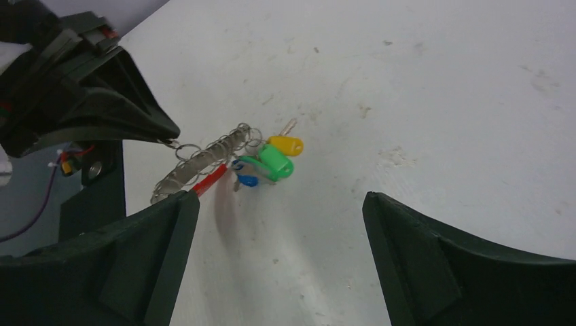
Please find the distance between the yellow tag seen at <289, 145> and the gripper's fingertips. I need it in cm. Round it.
Around 20 cm
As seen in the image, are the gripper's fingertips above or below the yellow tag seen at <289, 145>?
Below
